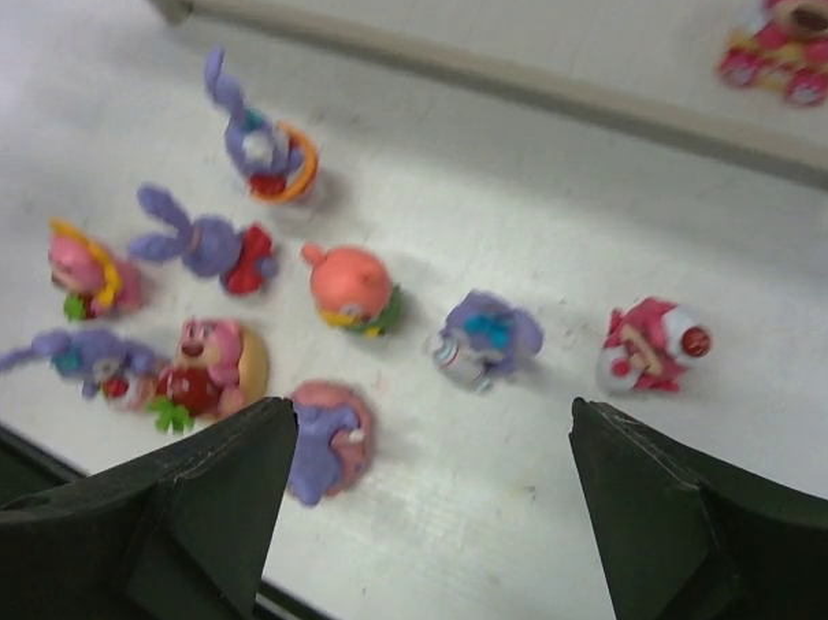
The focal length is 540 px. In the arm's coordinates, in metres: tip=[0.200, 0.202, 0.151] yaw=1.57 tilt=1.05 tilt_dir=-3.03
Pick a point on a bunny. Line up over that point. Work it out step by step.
Bunny: at (207, 242)
Spot straight below the gripper: (482, 394)
Offset right in the image ≈ -0.141 m
Offset up in the image ≈ 0.080 m
Image right, in the arm's axes = (cos(yaw), sin(yaw)) = (cos(1.57), sin(1.57)) = (0.001, 1.000)
Image up, in the arm's axes = (-sin(yaw), cos(yaw)) = (-1.000, 0.001)
Move = offset right × image right + offset up × image up = -0.141 × (0.001, 1.000) + 0.080 × (-1.000, 0.001) = (-0.080, -0.141) m
New position = tip + move = (0.200, 0.202) + (-0.080, -0.141) = (0.120, 0.061) m
Distance to move = √((-0.080)² + (-0.141)²) = 0.162 m
Lined up before the move (within 0.02 m)? 0.162 ≥ 0.02, so no
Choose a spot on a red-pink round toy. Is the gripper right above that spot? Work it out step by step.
Red-pink round toy: at (334, 420)
Spot straight below the gripper: (482, 394)
Offset right in the image ≈ -0.075 m
Offset up in the image ≈ -0.014 m
Image right, in the arm's axes = (cos(yaw), sin(yaw)) = (cos(1.57), sin(1.57)) = (0.001, 1.000)
Image up, in the arm's axes = (-sin(yaw), cos(yaw)) = (-1.000, 0.001)
Move = offset right × image right + offset up × image up = -0.075 × (0.001, 1.000) + (-0.014) × (-1.000, 0.001) = (0.014, -0.075) m
New position = tip + move = (0.200, 0.202) + (0.014, -0.075) = (0.214, 0.127) m
Distance to move = √(0.014² + (-0.075)²) = 0.076 m
Lined up (within 0.02 m)? 0.076 ≥ 0.02, so no
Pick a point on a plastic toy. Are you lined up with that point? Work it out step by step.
Plastic toy: at (799, 37)
Spot straight below the gripper: (482, 394)
Offset right in the image ≈ 0.134 m
Offset up in the image ≈ 0.132 m
Image right, in the arm's axes = (cos(yaw), sin(yaw)) = (cos(1.57), sin(1.57)) = (0.001, 1.000)
Image up, in the arm's axes = (-sin(yaw), cos(yaw)) = (-1.000, 0.001)
Move = offset right × image right + offset up × image up = 0.134 × (0.001, 1.000) + 0.132 × (-1.000, 0.001) = (-0.132, 0.134) m
New position = tip + move = (0.200, 0.202) + (-0.132, 0.134) = (0.068, 0.336) m
Distance to move = √((-0.132)² + 0.134²) = 0.188 m
Lined up (within 0.02 m)? 0.188 ≥ 0.02, so no
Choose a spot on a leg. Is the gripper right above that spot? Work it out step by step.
Leg: at (173, 10)
Spot straight below the gripper: (482, 394)
Offset right in the image ≈ -0.216 m
Offset up in the image ≈ 0.271 m
Image right, in the arm's axes = (cos(yaw), sin(yaw)) = (cos(1.57), sin(1.57)) = (0.001, 1.000)
Image up, in the arm's axes = (-sin(yaw), cos(yaw)) = (-1.000, 0.001)
Move = offset right × image right + offset up × image up = -0.216 × (0.001, 1.000) + 0.271 × (-1.000, 0.001) = (-0.271, -0.216) m
New position = tip + move = (0.200, 0.202) + (-0.271, -0.216) = (-0.071, -0.014) m
Distance to move = √((-0.271)² + (-0.216)²) = 0.347 m
Lined up (within 0.02 m)? 0.347 ≥ 0.02, so no
